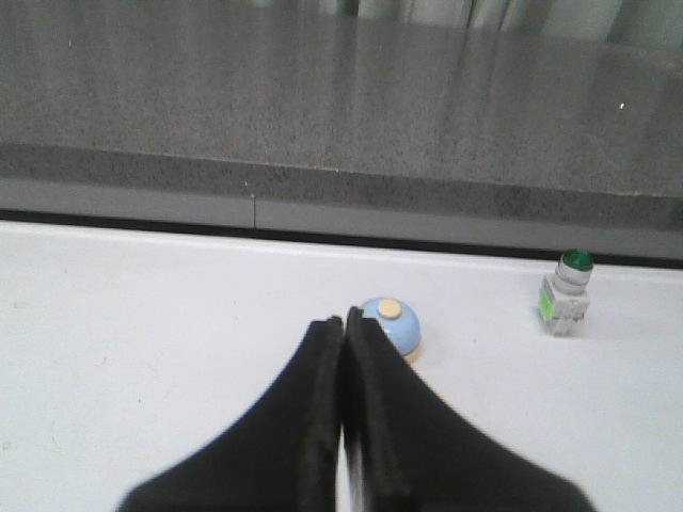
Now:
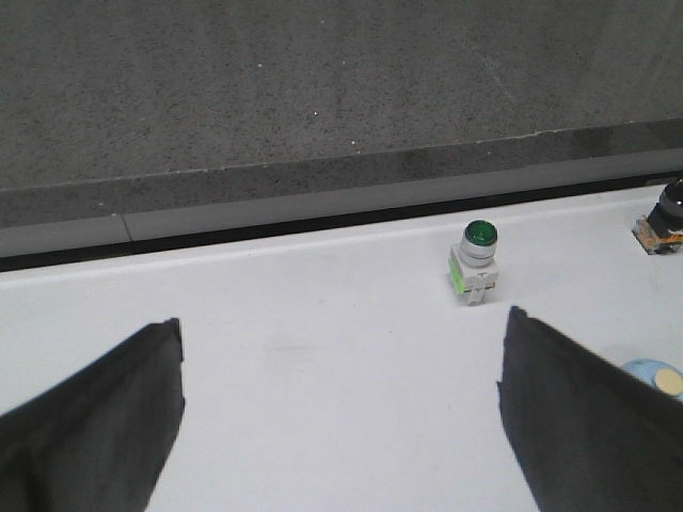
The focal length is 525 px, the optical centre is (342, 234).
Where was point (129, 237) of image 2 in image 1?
[253, 223]
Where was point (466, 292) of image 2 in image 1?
[554, 319]
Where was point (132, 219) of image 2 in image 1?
[262, 206]
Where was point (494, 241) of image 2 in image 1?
[590, 269]
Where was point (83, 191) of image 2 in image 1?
[237, 168]
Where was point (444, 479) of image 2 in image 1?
hidden
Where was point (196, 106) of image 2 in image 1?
[334, 128]
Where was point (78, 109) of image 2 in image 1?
[240, 115]
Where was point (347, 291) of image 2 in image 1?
[438, 303]
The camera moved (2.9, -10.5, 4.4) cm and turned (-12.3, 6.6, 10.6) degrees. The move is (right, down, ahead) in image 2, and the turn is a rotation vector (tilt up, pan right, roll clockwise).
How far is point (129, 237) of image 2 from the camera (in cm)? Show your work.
In image 1: (253, 223)
Lens distortion: small
With the camera's turn undone = (253, 223) rotated by (12.3, -6.6, -10.6) degrees = (175, 130)
Shift in y = 130 - 237 = -107 px
Pixels from centre = 130 - 234 = -104 px
Depth = (focal length * move down - pixels from centre * move ahead) / shift = (525 * (-10.5) - (-104) * 4.4) / (-107) = (-5512.5 - (-457.6)) / (-107) = -5054.9 / (-107) = 47.2 cm
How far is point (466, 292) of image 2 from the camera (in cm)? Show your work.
In image 1: (554, 319)
Lens distortion: small
With the camera's turn undone = (554, 319) rotated by (12.3, -6.6, -10.6) degrees = (487, 172)
Shift in y = 172 - 292 = -120 px
Pixels from centre = 172 - 234 = -62 px
Depth = (focal length * move down - pixels from centre * move ahead) / shift = (525 * (-10.5) - (-62) * 4.4) / (-120) = (-5512.5 - (-272.8)) / (-120) = -5239.7 / (-120) = 43.7 cm
